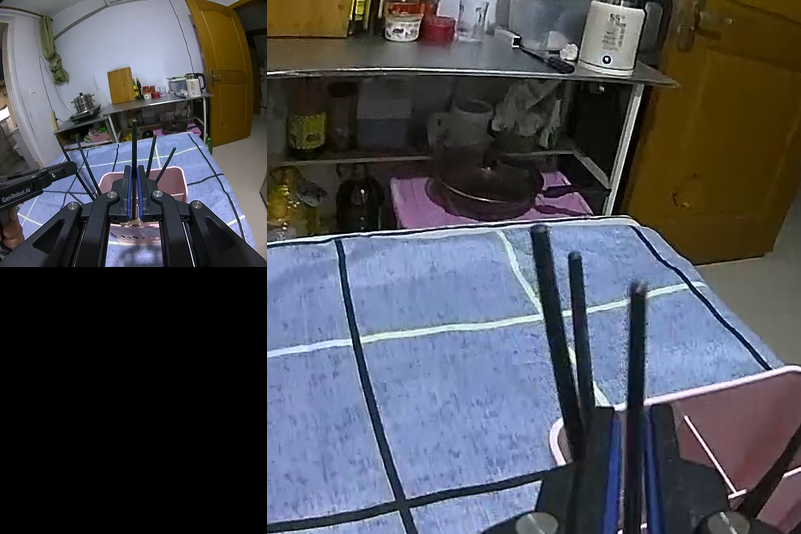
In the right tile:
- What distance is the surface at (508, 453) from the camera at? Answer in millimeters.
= 342
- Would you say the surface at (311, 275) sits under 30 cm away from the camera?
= No
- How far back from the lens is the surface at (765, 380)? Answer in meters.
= 0.239
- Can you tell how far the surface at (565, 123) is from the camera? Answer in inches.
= 65.7
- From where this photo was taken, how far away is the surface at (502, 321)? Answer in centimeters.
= 45.8
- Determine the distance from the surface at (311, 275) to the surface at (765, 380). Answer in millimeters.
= 393
